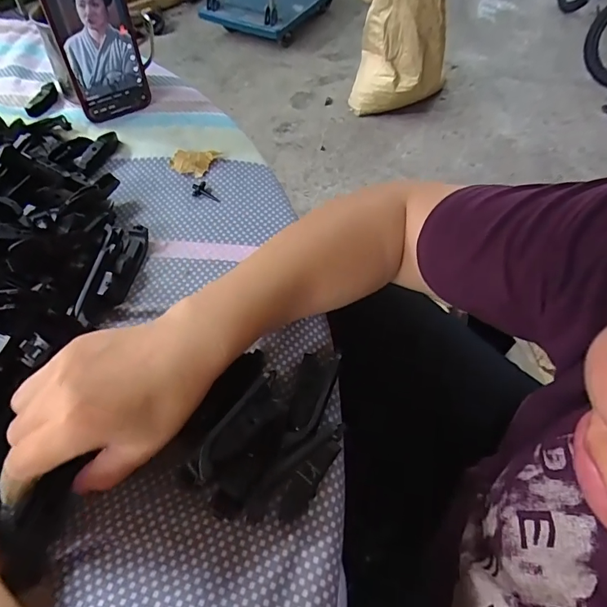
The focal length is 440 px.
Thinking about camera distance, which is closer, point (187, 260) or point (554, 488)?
point (554, 488)

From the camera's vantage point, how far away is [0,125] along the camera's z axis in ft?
1.32

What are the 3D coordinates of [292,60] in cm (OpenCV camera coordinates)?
(-5.7, -121.8, 209.8)

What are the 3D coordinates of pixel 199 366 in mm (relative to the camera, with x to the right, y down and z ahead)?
(-57, 34, 236)

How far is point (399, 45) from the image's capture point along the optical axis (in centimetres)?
168.8

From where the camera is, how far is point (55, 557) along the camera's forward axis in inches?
9.32

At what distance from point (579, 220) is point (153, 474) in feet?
0.93

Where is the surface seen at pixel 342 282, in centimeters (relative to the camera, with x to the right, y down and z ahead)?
(2.7, -1.6, 31.8)

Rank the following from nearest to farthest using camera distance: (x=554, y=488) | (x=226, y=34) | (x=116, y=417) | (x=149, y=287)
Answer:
1. (x=116, y=417)
2. (x=554, y=488)
3. (x=149, y=287)
4. (x=226, y=34)

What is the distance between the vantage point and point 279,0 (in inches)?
85.18

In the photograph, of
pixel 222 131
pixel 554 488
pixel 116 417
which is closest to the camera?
pixel 116 417

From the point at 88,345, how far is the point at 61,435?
48mm

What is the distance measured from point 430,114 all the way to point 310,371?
6.327 ft

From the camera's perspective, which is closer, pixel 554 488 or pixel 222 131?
pixel 554 488

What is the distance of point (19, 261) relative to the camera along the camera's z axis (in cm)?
29.2

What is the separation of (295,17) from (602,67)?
4.858 ft

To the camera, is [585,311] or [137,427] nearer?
[137,427]

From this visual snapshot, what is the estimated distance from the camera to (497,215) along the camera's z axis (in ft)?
0.94

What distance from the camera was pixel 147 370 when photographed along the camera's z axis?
224mm

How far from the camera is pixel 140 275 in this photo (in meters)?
0.34

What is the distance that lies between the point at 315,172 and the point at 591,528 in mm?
1466

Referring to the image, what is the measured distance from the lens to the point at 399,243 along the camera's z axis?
0.33 m

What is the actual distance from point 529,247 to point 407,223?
85 millimetres
